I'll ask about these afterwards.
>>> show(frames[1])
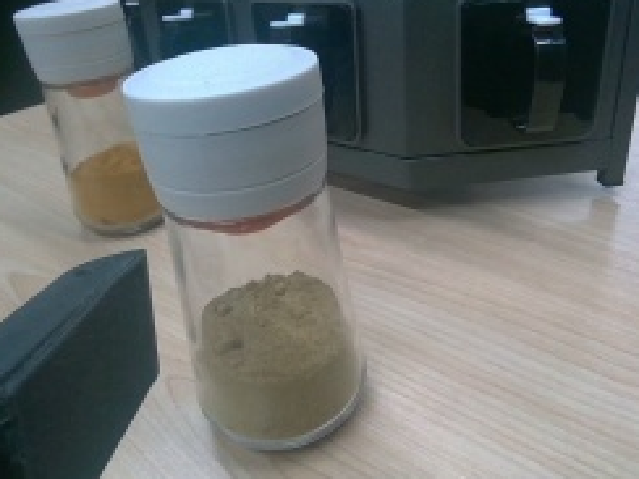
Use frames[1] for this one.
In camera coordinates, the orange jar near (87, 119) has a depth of 369 mm.
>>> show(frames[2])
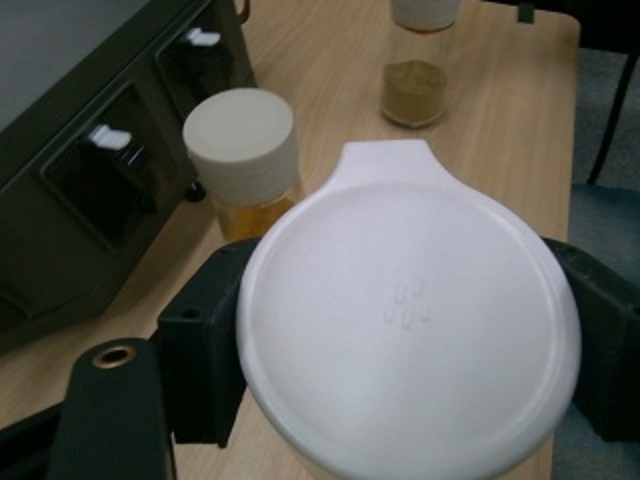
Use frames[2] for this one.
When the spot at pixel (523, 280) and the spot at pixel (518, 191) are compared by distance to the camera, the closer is the spot at pixel (523, 280).
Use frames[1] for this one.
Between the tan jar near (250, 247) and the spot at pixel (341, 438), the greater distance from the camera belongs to the spot at pixel (341, 438).
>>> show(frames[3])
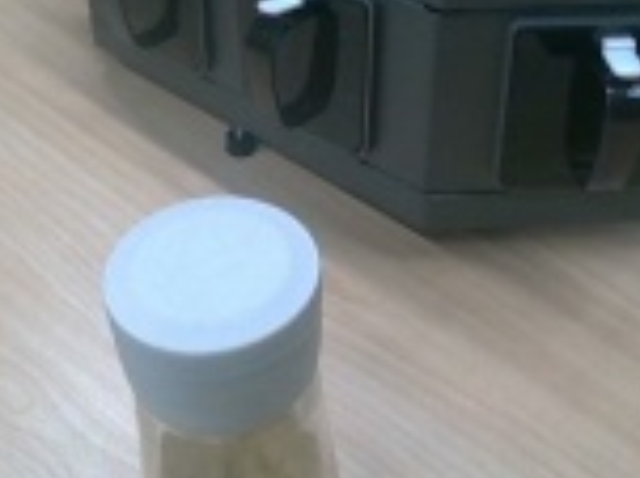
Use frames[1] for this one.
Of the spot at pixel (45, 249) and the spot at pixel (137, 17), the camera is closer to the spot at pixel (45, 249).
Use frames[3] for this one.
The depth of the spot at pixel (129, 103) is 570 mm.
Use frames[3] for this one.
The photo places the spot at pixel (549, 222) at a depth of 446 mm.
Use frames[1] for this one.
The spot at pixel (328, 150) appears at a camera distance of 397 mm.
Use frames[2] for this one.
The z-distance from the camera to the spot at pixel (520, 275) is 80 mm.
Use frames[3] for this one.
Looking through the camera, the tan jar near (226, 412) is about 257 mm away.
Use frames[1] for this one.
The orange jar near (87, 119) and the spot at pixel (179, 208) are 224 mm apart.
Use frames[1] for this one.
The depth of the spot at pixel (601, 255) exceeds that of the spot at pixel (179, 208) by 142 mm.
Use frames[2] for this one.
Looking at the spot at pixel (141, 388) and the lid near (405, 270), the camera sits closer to the spot at pixel (141, 388).
